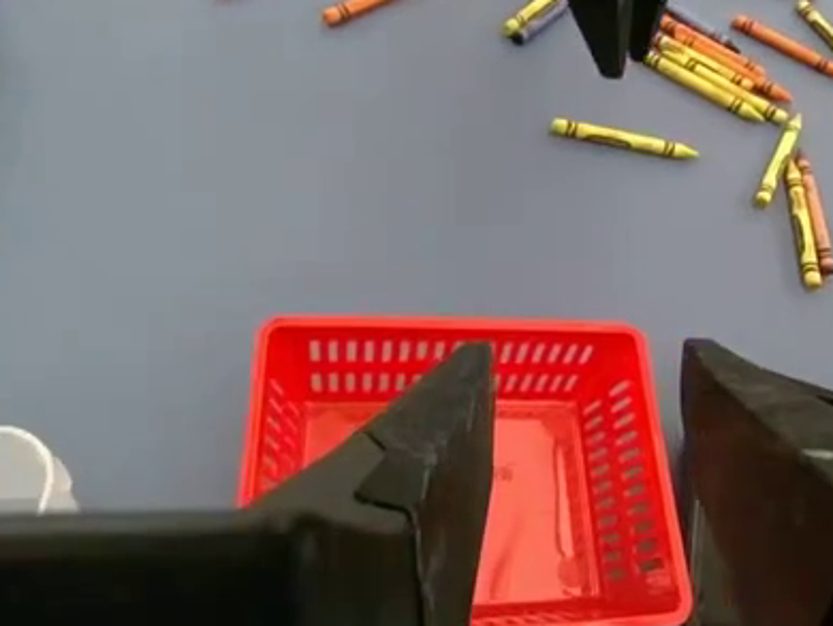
- Splitting the image down the middle and listing items per half, on which half's list, left or right, does the yellow crayon seen at 611,137 appear?
- right
- To find the yellow crayon seen at 611,137 in a copy of this photo flipped top-to-bottom, should you look on the right or left?
- right
